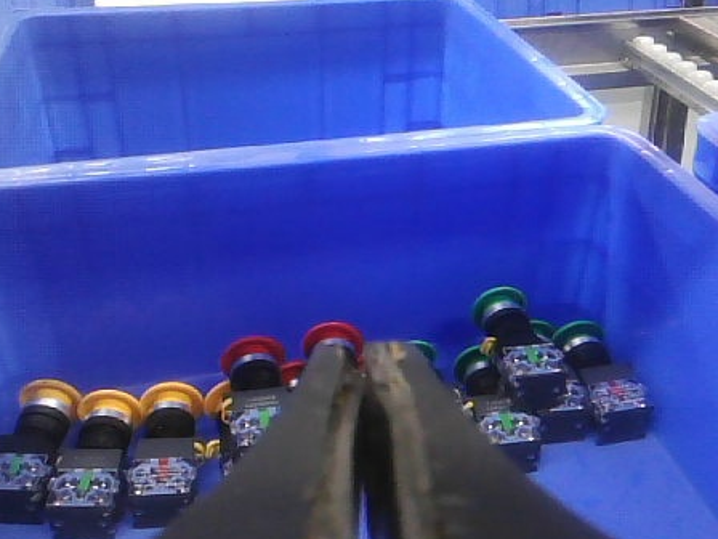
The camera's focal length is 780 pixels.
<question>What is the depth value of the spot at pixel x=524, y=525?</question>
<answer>Approximately 0.075 meters.</answer>
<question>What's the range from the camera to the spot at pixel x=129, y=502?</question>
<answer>Estimated at 0.441 meters.</answer>
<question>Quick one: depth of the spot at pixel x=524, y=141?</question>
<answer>That's 0.488 meters.</answer>
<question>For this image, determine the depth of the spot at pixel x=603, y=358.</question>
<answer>Roughly 0.517 meters from the viewpoint.</answer>
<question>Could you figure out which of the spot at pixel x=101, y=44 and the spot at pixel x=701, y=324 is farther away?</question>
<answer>The spot at pixel x=101, y=44.</answer>
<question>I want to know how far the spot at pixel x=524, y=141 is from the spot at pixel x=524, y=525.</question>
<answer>approx 0.435 meters</answer>
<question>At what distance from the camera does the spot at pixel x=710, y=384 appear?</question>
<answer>That's 0.437 meters.</answer>
